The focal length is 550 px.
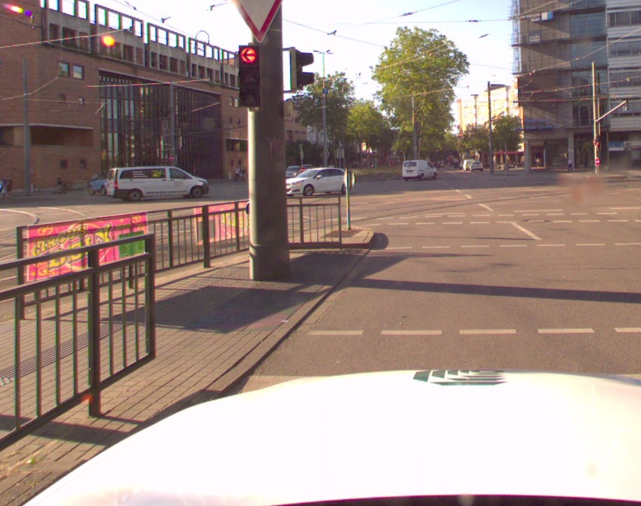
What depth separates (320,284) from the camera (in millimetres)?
7459

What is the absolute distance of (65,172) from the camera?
63.5 meters

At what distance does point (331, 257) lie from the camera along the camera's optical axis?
937cm

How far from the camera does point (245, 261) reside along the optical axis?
383 inches

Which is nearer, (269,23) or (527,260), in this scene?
(269,23)

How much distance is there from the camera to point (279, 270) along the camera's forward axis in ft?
26.3

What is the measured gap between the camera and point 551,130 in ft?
189

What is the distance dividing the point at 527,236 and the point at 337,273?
4775 mm

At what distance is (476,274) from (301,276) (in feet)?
7.88

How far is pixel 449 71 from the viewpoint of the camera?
62.1m

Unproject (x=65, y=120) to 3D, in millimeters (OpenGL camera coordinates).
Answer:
(-25055, 13758, -62841)

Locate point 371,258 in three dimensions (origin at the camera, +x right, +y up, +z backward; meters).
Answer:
(0.87, -0.10, -9.22)

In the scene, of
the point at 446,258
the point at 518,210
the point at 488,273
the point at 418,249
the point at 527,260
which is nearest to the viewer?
the point at 488,273

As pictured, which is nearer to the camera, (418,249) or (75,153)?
(418,249)

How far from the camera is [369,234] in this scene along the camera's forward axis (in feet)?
37.6

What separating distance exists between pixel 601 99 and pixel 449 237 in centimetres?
5377

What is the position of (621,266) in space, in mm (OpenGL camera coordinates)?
(4290, -270, -7338)

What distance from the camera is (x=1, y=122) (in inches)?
2362

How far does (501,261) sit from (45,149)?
60.9m

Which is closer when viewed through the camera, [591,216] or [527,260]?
[527,260]

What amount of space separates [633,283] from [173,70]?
8206 centimetres

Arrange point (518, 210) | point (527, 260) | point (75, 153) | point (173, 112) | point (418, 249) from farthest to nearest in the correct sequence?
point (173, 112) → point (75, 153) → point (518, 210) → point (418, 249) → point (527, 260)

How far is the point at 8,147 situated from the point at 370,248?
6810 centimetres
